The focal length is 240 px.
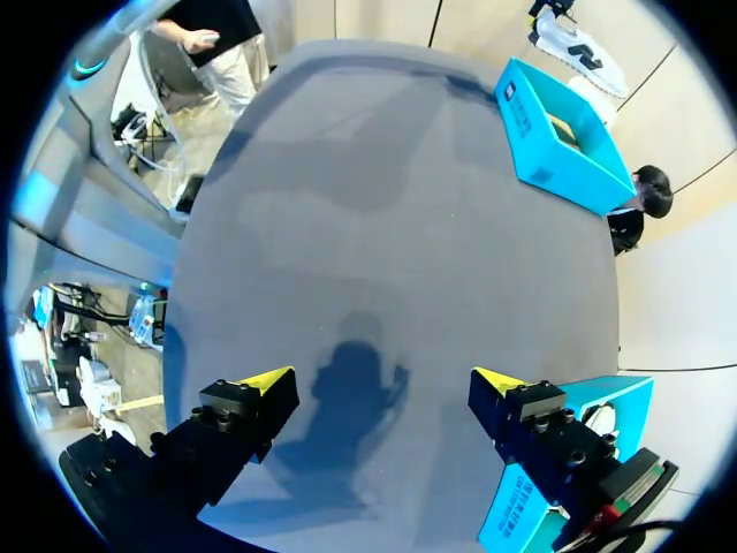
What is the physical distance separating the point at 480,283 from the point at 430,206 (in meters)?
0.151

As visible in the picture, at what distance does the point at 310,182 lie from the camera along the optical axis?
37.6cm

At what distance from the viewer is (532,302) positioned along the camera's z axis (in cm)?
36.6

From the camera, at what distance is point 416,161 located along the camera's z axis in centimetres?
40.1

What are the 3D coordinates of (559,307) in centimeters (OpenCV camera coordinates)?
(33.0, 4.4, 37.0)

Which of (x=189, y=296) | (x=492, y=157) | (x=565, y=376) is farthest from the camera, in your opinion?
(x=492, y=157)

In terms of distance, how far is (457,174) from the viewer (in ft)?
1.323

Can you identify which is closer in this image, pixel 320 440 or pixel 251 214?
pixel 320 440

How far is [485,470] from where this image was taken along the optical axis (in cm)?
30.2

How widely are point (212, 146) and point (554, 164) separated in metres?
1.963

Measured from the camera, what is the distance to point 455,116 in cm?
44.0

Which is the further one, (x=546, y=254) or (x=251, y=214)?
(x=546, y=254)

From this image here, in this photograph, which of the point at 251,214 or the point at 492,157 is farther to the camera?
the point at 492,157

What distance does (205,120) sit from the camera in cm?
127.1

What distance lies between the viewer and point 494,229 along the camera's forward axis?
38.6 cm

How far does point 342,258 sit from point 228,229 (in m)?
0.213

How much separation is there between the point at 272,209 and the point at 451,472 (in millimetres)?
533

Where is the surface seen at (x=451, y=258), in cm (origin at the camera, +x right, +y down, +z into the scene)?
(10.6, -3.9, 36.8)

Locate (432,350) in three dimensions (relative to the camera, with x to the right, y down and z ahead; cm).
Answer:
(7.0, 9.8, 33.9)

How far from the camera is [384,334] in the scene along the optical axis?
13.31 inches

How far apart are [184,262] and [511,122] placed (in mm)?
745

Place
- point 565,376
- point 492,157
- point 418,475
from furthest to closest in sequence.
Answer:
point 492,157
point 565,376
point 418,475

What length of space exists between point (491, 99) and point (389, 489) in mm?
903
